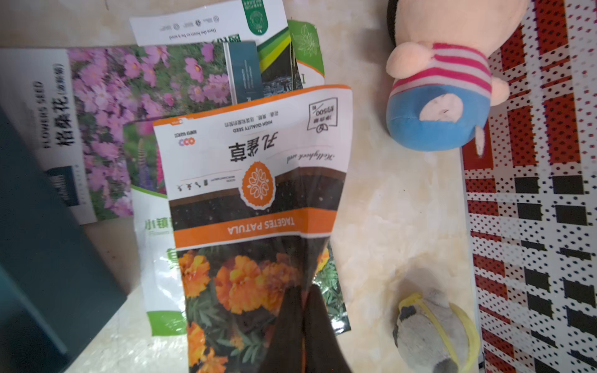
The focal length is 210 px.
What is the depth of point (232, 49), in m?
0.171
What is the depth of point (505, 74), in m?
0.267
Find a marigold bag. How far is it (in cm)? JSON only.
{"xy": [255, 206], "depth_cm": 11.1}
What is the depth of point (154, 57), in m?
0.160
